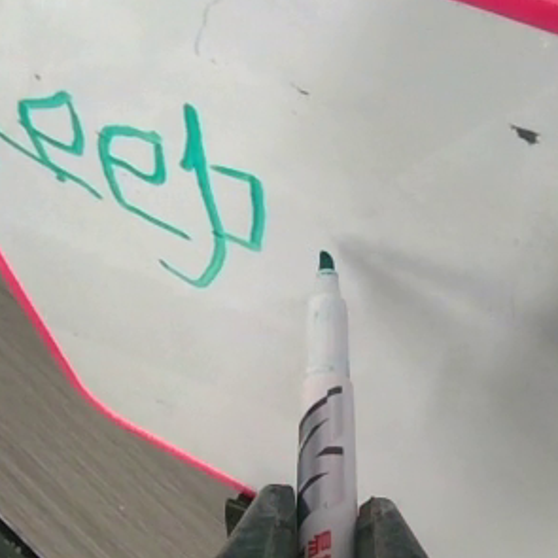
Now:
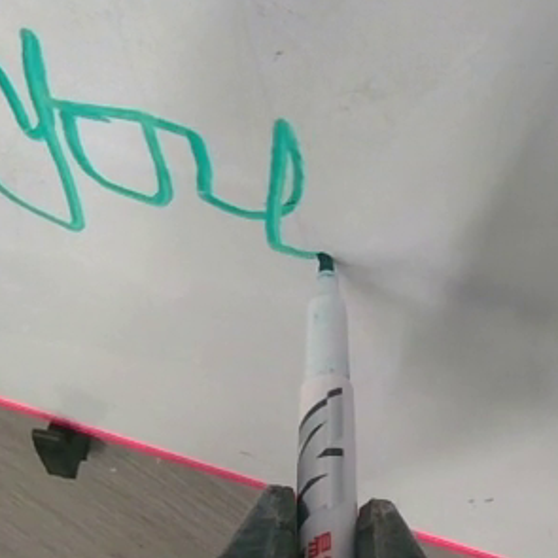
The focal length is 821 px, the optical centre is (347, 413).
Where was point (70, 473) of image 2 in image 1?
hidden
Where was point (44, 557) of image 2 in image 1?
out of view
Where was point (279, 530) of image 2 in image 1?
on the gripper
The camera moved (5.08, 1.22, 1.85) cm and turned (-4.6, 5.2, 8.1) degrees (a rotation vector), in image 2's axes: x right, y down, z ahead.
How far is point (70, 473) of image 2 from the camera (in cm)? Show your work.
Match in image 1: hidden, so can't triangulate
Estimated depth: about 36.1 cm
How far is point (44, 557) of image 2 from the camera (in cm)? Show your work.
Match in image 1: out of view, so can't triangulate
Estimated depth: about 39.8 cm
